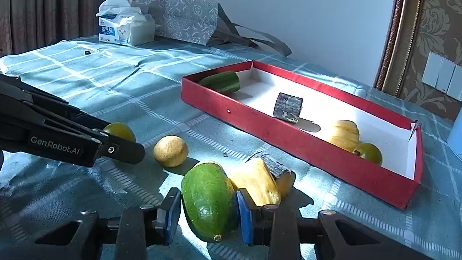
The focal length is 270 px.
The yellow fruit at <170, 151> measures 1.1 inches across.
